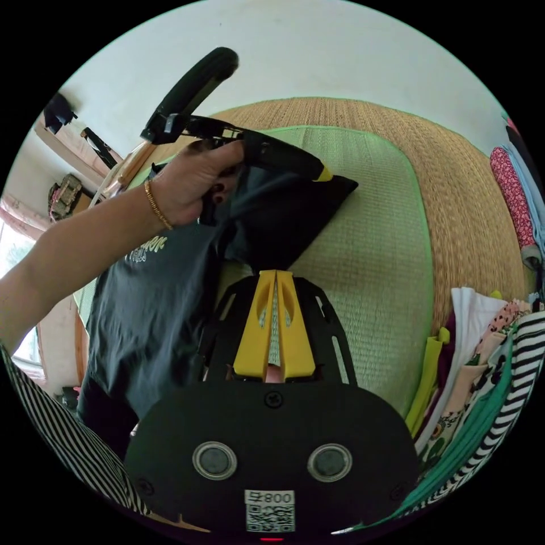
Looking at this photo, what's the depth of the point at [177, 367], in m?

Depth: 0.278 meters.

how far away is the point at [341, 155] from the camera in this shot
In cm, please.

Its depth is about 31.5 centimeters.

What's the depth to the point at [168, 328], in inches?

It's roughly 12.2 inches from the lens.

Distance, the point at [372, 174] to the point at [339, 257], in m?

I get 0.237 meters.

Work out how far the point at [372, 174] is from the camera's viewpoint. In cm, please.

Depth: 28.3 centimeters.

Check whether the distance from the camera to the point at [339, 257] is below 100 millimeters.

No

